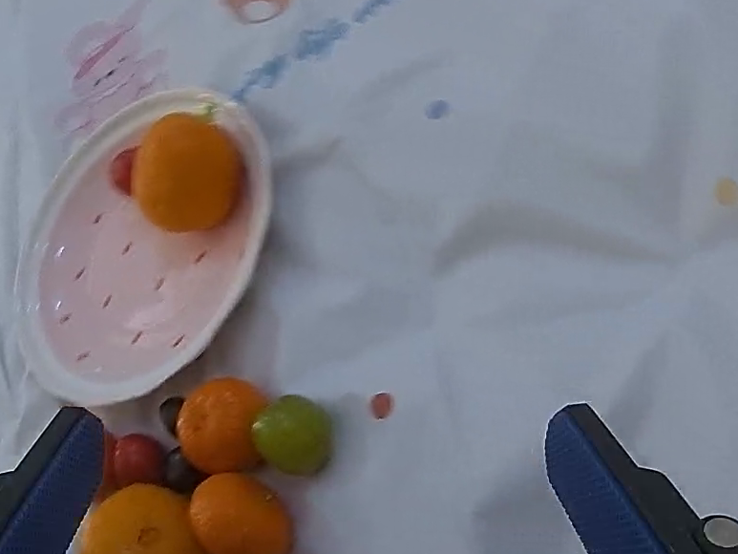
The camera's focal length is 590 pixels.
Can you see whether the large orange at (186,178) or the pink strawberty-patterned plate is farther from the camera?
The pink strawberty-patterned plate.
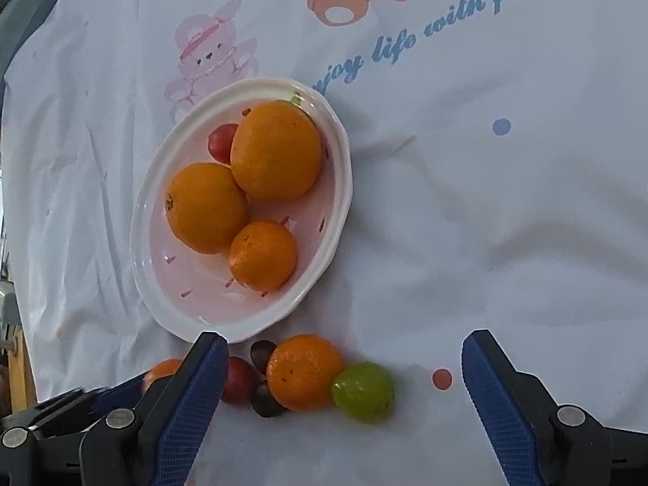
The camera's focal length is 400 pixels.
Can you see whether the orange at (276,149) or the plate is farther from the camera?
The plate.
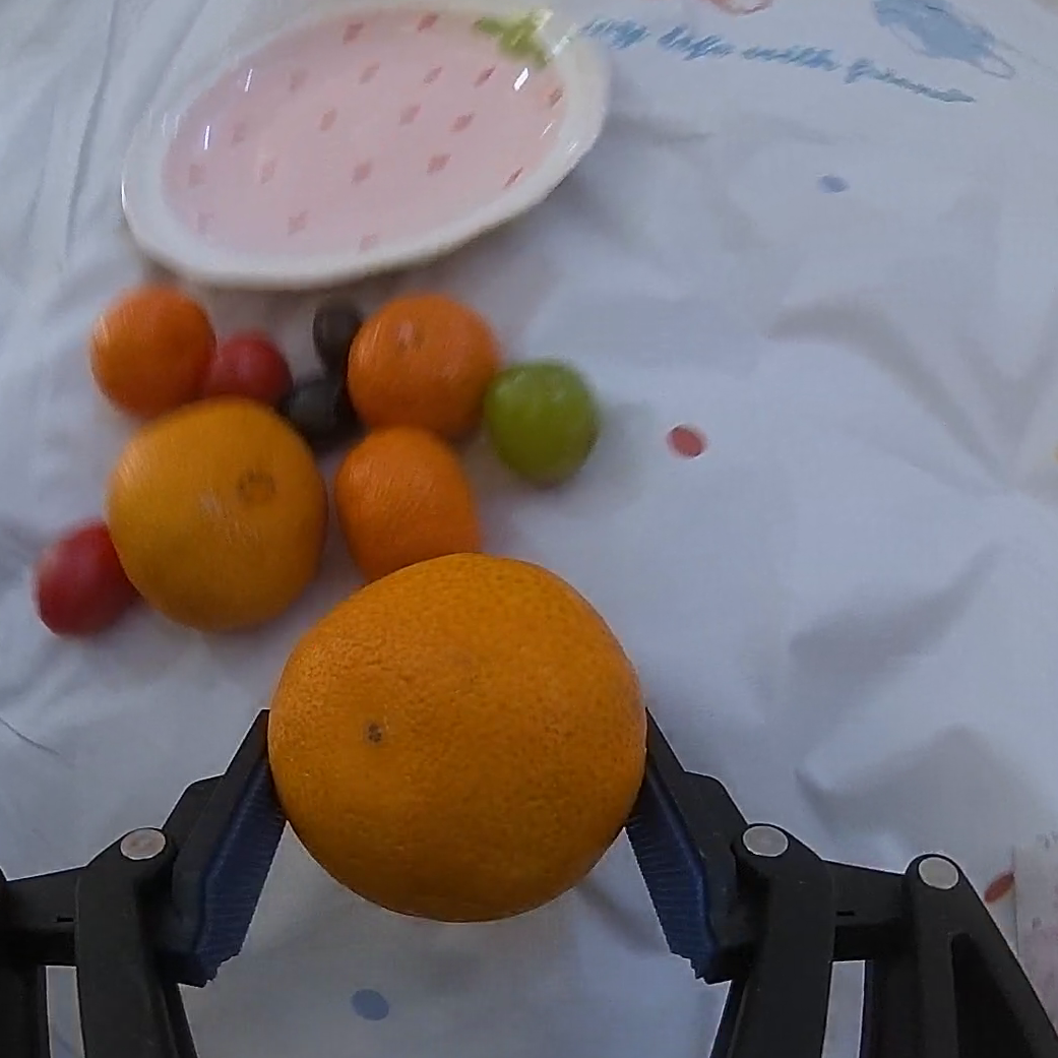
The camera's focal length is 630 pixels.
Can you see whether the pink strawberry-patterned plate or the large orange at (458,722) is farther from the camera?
The pink strawberry-patterned plate.
